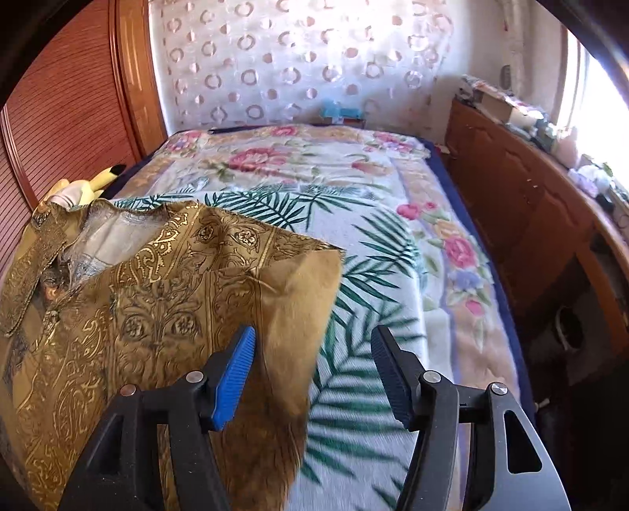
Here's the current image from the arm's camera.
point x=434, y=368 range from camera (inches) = 13.9
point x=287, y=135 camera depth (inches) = 41.4
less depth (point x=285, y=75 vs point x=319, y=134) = point x=319, y=134
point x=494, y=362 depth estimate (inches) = 13.6
